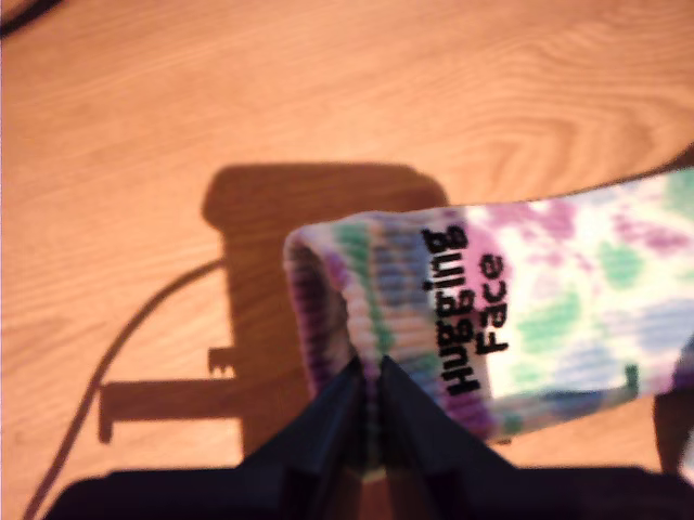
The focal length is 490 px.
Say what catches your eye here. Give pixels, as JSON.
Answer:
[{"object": "tie-dye sock", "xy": [511, 314]}]

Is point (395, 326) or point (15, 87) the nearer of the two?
point (395, 326)

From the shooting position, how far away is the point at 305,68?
0.20 m

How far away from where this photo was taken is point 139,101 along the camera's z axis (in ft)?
0.66

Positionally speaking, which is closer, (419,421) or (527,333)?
(419,421)

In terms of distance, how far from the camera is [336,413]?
0.10 metres

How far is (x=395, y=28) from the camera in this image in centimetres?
20.6

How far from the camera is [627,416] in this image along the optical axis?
174mm

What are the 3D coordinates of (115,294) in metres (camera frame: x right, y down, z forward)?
(-0.090, 0.011, 0.186)

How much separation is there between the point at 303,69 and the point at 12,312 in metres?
0.15

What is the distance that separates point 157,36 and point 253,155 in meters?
0.07

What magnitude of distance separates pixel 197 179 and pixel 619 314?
167 mm

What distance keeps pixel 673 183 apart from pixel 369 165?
114 mm

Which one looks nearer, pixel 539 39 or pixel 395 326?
pixel 395 326

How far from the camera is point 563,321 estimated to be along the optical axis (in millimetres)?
172

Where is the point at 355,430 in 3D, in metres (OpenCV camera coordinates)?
(0.000, 0.035, 0.104)

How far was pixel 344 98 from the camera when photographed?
201 mm

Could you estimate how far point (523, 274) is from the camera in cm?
17.1
